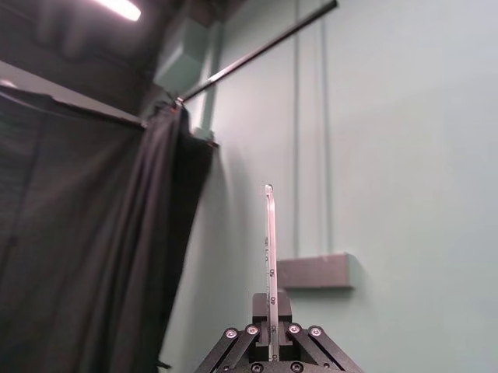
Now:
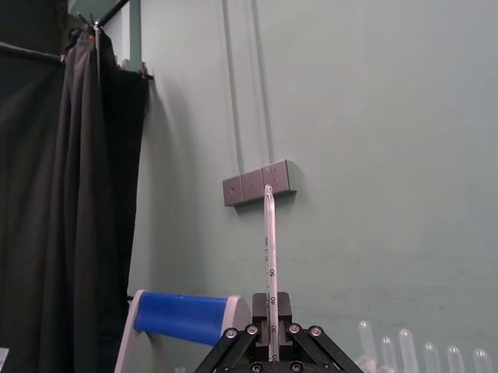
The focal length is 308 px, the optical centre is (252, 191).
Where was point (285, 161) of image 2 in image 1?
[345, 254]
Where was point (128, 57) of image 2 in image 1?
[198, 126]
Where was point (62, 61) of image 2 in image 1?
[143, 126]
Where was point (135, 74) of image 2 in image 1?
[203, 141]
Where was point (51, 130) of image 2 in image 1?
[122, 186]
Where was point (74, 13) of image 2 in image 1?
[160, 84]
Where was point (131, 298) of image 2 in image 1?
[163, 365]
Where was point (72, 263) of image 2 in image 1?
[117, 322]
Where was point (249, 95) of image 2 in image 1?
[312, 178]
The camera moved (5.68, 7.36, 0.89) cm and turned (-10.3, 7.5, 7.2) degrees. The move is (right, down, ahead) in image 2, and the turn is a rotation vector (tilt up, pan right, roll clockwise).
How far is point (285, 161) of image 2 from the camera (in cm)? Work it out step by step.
Match in image 1: (345, 254)
Lens distortion: small
Corrected for the turn = (345, 254) rotated by (10.3, -7.5, -7.2) degrees = (305, 188)
Shift in y = 188 − 161 = 27 px
Pixels from centre = 188 − 191 = -3 px
Depth = (focal length × move down − pixels from centre × move ahead) / shift = (308 × 7.36 − (-3) × 0.89) / 27 = (2266.88 − (-2.67)) / 27 = 2269.55 / 27 = 84.1 cm
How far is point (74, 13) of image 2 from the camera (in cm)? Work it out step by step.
Match in image 1: (160, 84)
Lens distortion: small
Corrected for the turn = (160, 84) rotated by (10.3, -7.5, -7.2) degrees = (85, 26)
Shift in y = 26 − 13 = 13 px
Pixels from centre = 26 − 191 = -165 px
Depth = (focal length × move down − pixels from centre × move ahead) / shift = (308 × 7.36 − (-165) × 0.89) / 13 = (2266.88 − (-146.85)) / 13 = 2413.73 / 13 = 185.7 cm
